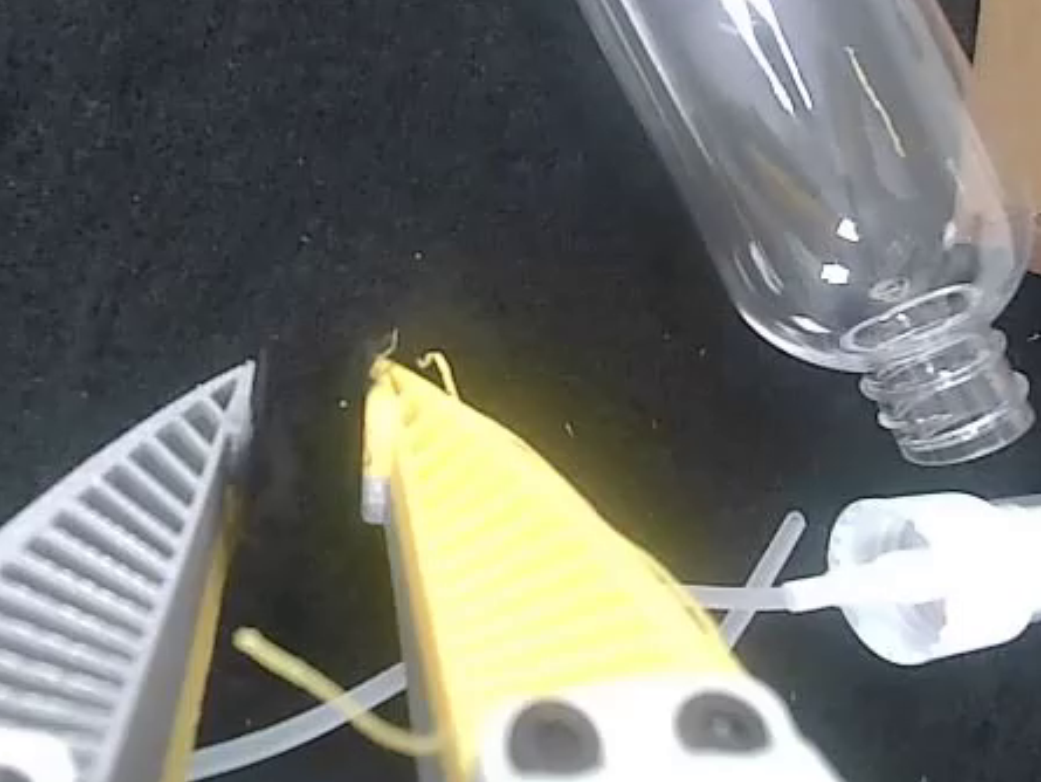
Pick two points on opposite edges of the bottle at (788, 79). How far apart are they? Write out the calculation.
Physical size ~ 4.3 cm
Edge pixels: (658, 148), (934, 4)
Size in pixels = sqrt((934 - 658)**2 + (148 - 4)**2) = 311 px
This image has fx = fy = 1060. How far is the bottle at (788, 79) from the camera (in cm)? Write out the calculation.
Depth = focal length * physical size / size in pixels = 1060 * 4.3 / 311 = 14.7 cm
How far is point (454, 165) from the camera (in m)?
0.165
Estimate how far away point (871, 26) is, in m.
0.145
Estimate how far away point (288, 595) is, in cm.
14.8
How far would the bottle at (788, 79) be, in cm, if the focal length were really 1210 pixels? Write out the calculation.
Depth = focal length * physical size / size in pixels = 1210 * 4.3 / 311 = 16.7 cm
